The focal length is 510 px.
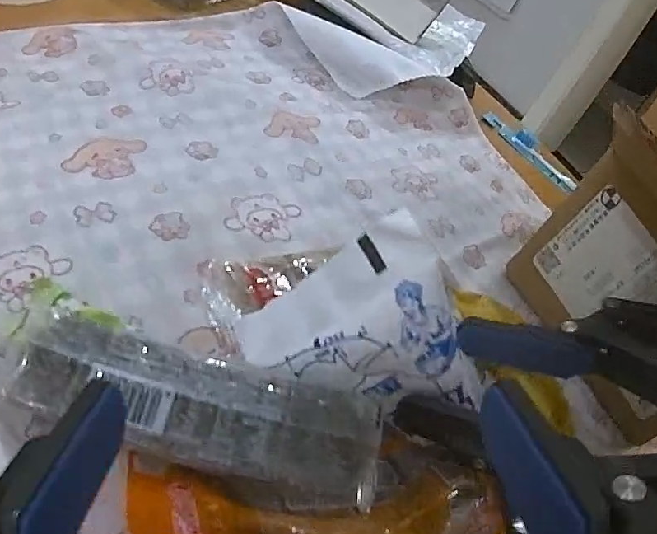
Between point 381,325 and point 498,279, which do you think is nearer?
point 381,325

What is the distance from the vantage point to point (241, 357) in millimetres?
213

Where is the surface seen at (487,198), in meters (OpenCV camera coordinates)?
(0.127, -0.054, 0.386)

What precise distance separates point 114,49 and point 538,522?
36.9 cm

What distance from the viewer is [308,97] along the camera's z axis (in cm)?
38.0

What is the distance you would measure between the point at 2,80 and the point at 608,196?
373 mm

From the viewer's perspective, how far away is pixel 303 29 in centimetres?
39.4

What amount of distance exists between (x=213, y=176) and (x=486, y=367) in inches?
7.01

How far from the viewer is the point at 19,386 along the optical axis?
0.15m

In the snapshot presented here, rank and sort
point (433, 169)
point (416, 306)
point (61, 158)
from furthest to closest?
point (433, 169)
point (61, 158)
point (416, 306)

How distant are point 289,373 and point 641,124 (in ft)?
0.60

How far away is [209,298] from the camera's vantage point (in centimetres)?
22.6

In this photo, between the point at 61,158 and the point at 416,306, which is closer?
the point at 416,306

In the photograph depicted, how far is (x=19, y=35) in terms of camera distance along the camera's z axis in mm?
286

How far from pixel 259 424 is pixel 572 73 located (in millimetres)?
1692

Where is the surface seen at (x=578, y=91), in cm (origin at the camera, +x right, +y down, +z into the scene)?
(88.2, -60.3, 153.7)

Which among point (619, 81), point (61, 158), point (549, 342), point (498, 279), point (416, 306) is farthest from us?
point (619, 81)

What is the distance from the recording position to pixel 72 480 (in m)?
0.08

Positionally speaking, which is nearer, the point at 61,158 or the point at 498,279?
the point at 61,158

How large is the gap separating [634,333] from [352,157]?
8.86 inches

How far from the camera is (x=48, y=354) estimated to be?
16.0 cm

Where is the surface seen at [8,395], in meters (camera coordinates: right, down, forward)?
(-0.114, 0.048, 0.151)

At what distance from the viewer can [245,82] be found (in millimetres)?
355
